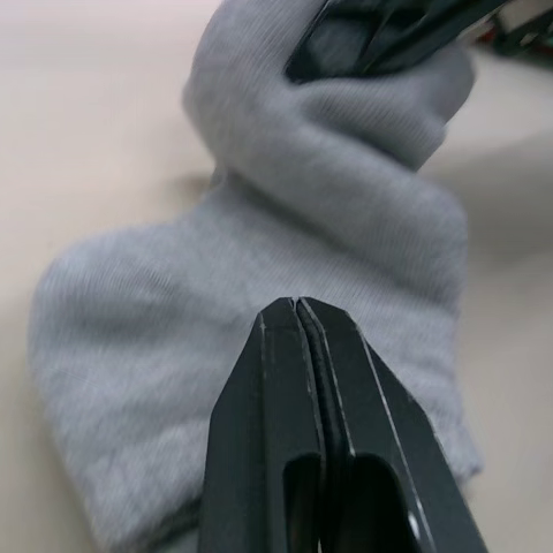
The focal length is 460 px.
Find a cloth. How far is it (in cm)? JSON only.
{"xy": [319, 210], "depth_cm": 12.1}
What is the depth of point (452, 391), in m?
0.10
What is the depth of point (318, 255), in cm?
12.1
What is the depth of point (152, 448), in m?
0.08
